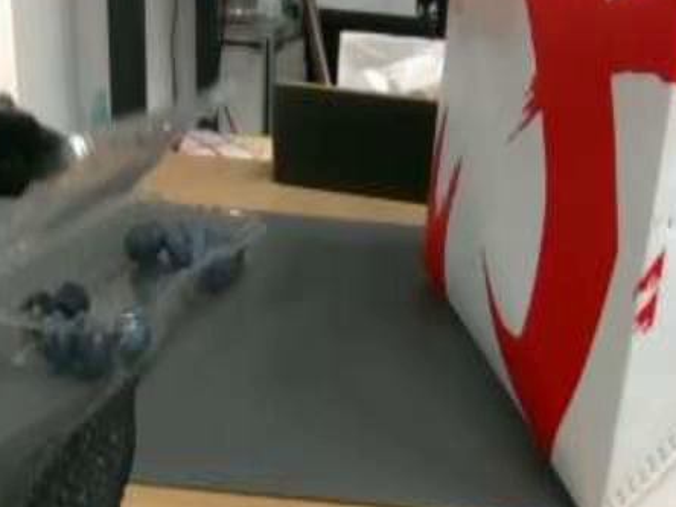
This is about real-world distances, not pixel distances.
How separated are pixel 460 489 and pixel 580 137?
11.7 centimetres

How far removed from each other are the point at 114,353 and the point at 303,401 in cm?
9.7

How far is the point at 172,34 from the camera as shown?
4.209ft

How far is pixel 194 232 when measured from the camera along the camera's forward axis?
21.24 inches

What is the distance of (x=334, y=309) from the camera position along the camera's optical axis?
18.93 inches

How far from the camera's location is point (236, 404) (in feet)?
1.188

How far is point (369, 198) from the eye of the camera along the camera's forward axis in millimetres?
753

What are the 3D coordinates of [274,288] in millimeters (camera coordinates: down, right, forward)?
(20, -43, 508)

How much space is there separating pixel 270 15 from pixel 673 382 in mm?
1858

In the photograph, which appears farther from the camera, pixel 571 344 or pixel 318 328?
pixel 318 328

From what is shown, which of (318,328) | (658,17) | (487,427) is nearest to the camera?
(658,17)

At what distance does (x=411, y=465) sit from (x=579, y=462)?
0.074 m

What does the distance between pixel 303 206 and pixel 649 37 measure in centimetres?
48.1

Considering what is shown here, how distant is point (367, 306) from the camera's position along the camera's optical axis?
48.4cm

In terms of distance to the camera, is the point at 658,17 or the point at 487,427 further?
the point at 487,427

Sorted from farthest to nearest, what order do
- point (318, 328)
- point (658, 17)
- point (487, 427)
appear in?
point (318, 328) > point (487, 427) > point (658, 17)

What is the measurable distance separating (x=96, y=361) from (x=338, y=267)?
0.222 m

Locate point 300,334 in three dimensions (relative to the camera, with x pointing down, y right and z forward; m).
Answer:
(0.037, -0.022, 0.442)

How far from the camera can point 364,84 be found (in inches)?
31.33

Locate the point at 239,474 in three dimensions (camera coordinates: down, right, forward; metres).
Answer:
(0.070, -0.041, 0.308)

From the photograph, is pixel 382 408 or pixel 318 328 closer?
pixel 382 408

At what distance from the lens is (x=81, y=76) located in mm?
1088

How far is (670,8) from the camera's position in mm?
238
